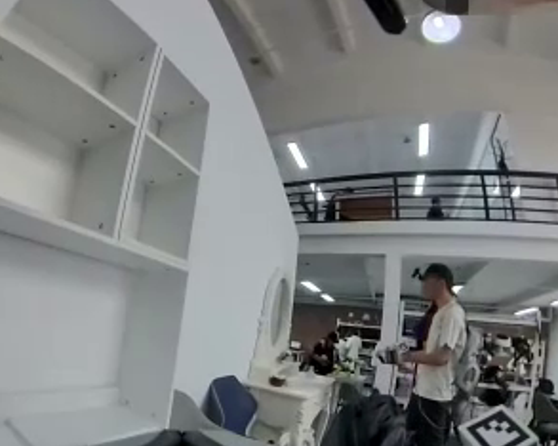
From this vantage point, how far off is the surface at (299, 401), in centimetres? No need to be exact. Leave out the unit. 155
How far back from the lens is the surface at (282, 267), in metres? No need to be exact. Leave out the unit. 2.47
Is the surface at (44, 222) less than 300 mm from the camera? no
